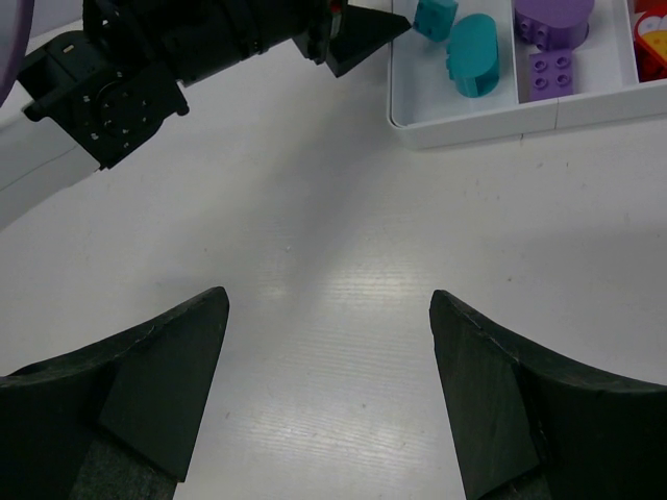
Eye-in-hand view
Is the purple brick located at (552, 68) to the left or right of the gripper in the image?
right
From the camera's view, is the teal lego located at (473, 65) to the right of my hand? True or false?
true
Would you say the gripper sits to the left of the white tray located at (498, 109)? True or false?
true
